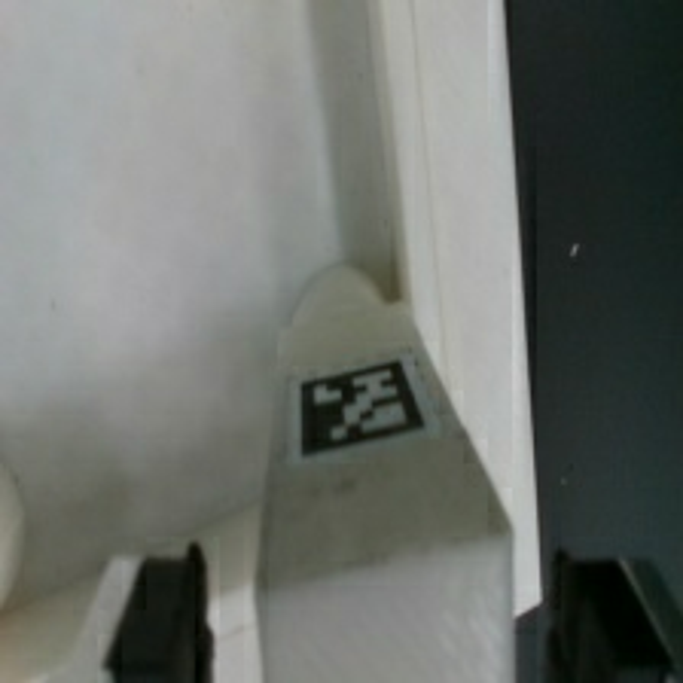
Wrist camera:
How far is point [440, 361] from me, looking through this camera in meters?
The estimated depth of point [440, 361] from the camera is 0.122 metres.
Where along the depth axis is point [632, 346], counting from the camera in meters?
From where the picture was taken, point [632, 346] is about 0.156 metres away.
Judging from the image, how far is point [498, 425] from point [565, 529] in meters?
As the crow flies, point [498, 425] to point [565, 529] is 0.057 metres.
How far does point [565, 529] lie from the point of view of this shot in meters?
The camera's distance to point [565, 529] comes out to 0.165 metres.
